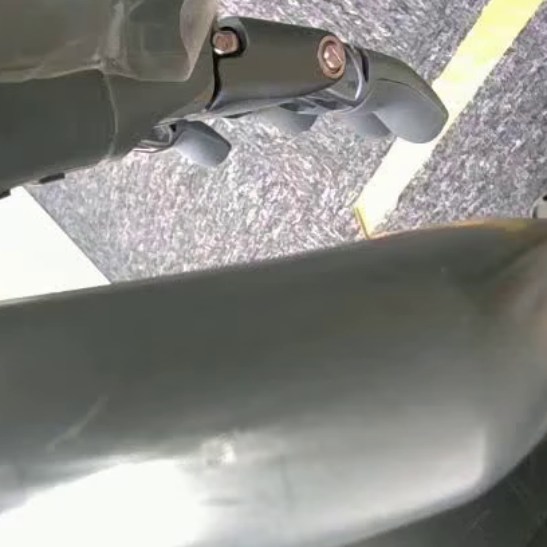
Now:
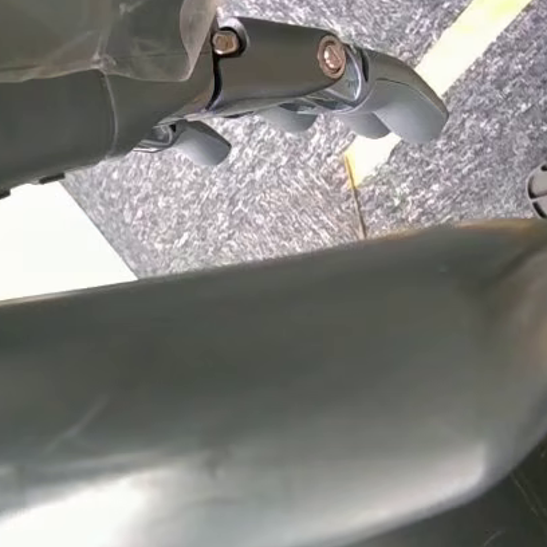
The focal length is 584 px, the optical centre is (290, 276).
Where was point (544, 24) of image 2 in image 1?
[526, 65]
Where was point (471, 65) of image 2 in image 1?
[463, 109]
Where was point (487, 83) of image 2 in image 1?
[480, 124]
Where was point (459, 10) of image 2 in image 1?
[445, 60]
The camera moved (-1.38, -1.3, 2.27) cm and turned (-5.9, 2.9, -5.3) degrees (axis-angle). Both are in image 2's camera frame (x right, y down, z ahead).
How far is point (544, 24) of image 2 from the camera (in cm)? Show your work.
Match in image 1: (526, 65)
Lens distortion: small
Corrected for the turn = (526, 65) rotated by (5.9, -2.9, 5.3) degrees = (523, 22)
Shift in x = 523 - 544 = -21 px
Pixels from centre = 523 - 290 = 233 px
Depth = (focal length * move right - pixels from centre * move ahead) / shift = (584 * (-1.38) - 233 * 2.27) / (-21) = (-805.92 - 528.91) / (-21) = -1334.83 / (-21) = 63.6 cm
